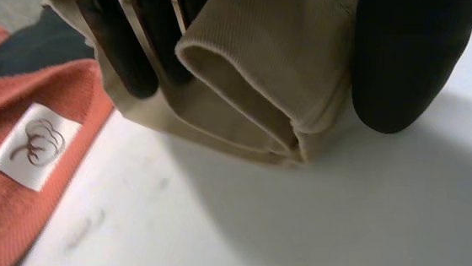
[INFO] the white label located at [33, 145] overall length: 4.8 centimeters
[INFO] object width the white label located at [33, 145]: 3.3 centimeters
